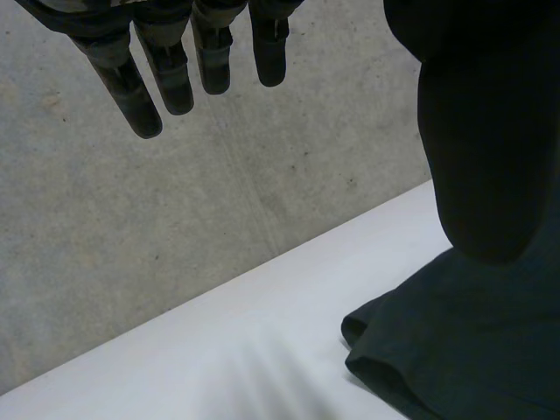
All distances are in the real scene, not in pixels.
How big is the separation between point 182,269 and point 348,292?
34.0 centimetres

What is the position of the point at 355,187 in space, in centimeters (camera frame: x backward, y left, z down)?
(-74.2, -16.2, -5.4)

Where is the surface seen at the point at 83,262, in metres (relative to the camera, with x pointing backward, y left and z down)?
(-0.587, 0.339, 0.085)

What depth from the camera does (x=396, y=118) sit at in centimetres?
76.5

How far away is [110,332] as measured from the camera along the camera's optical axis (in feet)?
1.991

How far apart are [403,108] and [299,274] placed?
1.527 ft

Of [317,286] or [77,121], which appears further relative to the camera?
[77,121]

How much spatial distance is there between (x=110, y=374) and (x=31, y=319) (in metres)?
0.209

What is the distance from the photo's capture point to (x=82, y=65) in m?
0.566

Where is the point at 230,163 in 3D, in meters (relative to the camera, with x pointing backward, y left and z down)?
(-0.655, 0.096, -0.095)

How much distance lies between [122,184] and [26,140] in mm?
156

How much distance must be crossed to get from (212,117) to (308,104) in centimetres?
19.7

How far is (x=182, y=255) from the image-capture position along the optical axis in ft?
2.092

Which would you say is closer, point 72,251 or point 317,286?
point 317,286

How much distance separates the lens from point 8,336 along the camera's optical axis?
56.0 cm

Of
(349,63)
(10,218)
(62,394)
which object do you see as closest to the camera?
(62,394)

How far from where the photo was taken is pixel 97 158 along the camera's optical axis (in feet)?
1.911

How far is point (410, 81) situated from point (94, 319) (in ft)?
2.640

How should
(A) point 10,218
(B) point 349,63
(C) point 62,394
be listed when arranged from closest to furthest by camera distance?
1. (C) point 62,394
2. (A) point 10,218
3. (B) point 349,63

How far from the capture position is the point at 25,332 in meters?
0.567

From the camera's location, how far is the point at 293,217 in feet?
2.304

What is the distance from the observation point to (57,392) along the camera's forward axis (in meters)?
0.485

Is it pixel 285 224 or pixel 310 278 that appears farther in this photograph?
pixel 285 224
